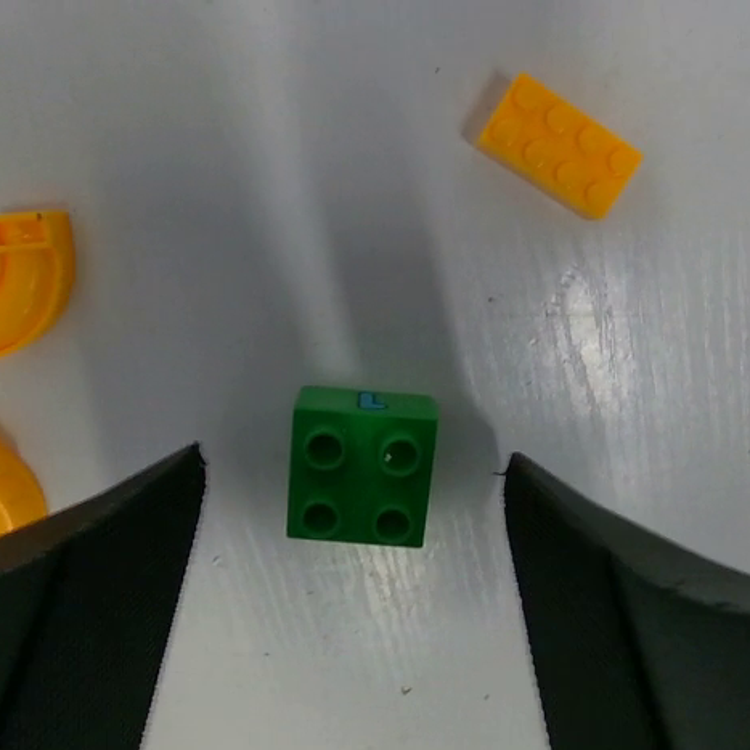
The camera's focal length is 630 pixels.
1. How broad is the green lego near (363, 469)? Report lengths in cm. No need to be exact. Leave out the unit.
3
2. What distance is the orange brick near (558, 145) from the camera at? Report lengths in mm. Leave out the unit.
132
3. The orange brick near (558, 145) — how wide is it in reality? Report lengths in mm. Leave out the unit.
17
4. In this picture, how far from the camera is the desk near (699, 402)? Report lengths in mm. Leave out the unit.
154
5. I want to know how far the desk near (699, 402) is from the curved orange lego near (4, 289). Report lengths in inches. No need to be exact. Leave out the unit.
7
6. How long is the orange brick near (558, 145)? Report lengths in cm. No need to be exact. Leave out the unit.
3
